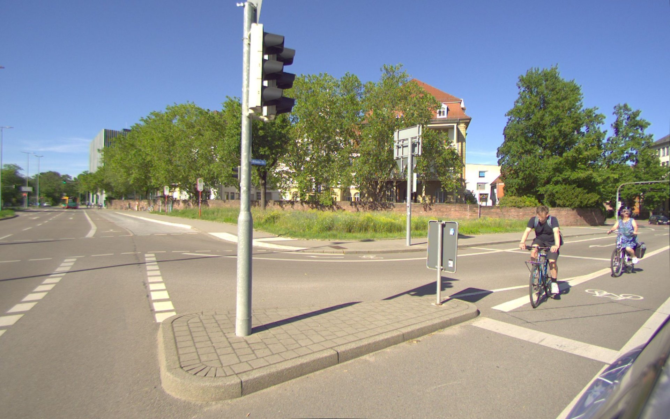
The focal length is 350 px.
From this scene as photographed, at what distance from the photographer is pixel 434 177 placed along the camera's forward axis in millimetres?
52339

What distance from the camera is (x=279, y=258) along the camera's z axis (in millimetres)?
10618

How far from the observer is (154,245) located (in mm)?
12097

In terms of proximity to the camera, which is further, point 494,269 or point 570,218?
point 570,218

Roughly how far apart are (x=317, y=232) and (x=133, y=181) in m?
59.7

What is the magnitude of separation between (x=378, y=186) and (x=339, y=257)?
35.7 meters

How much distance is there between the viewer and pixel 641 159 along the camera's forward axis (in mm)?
42898

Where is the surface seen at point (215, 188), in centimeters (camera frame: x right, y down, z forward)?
(-2479, -344, 7443)

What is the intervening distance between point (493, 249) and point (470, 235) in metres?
5.48

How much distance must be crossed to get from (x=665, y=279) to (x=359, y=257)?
7659 mm

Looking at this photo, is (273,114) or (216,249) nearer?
(273,114)

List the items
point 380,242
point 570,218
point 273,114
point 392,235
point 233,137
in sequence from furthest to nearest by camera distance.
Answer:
point 570,218
point 233,137
point 392,235
point 380,242
point 273,114

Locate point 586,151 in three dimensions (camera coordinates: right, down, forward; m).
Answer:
(32.12, -6.54, 43.44)

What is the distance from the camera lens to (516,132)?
2227 inches

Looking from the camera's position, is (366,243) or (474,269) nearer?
(474,269)

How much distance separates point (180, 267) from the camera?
27.1 ft

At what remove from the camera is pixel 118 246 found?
11.7 meters

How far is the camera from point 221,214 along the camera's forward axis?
3016 cm

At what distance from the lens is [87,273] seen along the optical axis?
24.4ft

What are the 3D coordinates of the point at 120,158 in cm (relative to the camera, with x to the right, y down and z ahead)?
(-3513, -756, 5792)

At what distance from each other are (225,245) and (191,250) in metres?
1.89

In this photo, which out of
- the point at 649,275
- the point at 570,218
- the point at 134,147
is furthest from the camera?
the point at 134,147

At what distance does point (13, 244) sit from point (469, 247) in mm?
17797
